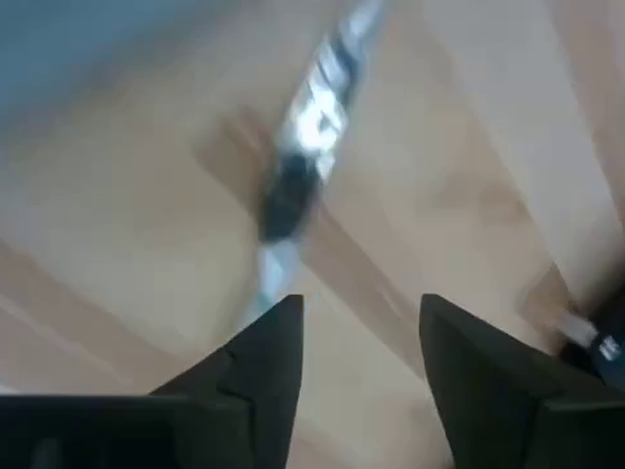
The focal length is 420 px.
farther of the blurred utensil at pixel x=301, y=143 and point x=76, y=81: The blurred utensil at pixel x=301, y=143
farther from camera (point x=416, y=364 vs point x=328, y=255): Point x=416, y=364
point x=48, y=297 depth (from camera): 5.1 in
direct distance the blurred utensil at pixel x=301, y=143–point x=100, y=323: 3.5 in
